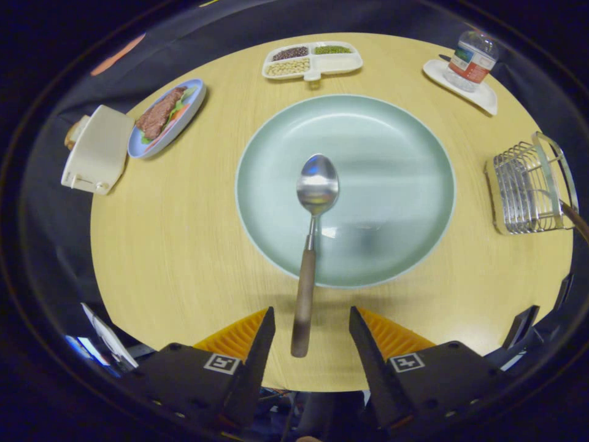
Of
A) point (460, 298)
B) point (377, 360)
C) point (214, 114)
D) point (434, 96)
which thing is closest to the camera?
point (377, 360)

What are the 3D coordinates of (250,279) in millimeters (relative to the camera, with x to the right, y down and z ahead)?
(-47, 67, 192)

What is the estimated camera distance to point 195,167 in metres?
0.232

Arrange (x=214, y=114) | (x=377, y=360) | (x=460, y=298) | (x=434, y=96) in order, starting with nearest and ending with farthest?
1. (x=377, y=360)
2. (x=460, y=298)
3. (x=434, y=96)
4. (x=214, y=114)

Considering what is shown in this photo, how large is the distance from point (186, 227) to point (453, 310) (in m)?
0.326

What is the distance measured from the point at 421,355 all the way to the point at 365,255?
116 millimetres

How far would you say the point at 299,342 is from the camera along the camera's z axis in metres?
0.125

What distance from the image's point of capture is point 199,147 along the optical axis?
238 mm

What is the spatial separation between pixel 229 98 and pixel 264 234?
10.36 inches

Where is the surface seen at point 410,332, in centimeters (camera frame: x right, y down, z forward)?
(6.7, 7.8, 8.5)

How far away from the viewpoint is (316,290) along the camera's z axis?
0.579 ft

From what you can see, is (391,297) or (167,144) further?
(167,144)

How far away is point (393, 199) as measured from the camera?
166 mm

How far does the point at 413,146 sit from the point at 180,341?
42.9 cm

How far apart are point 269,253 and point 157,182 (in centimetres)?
23.9

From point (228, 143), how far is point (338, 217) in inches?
6.83

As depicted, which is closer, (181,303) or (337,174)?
(337,174)

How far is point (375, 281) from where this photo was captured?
14.5 centimetres

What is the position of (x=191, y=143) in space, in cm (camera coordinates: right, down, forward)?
(-15.7, -13.0, 24.4)

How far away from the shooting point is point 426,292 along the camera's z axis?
0.479 ft

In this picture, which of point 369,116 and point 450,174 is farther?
point 369,116

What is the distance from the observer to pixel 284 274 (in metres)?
0.184

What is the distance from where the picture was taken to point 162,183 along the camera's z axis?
0.248 meters
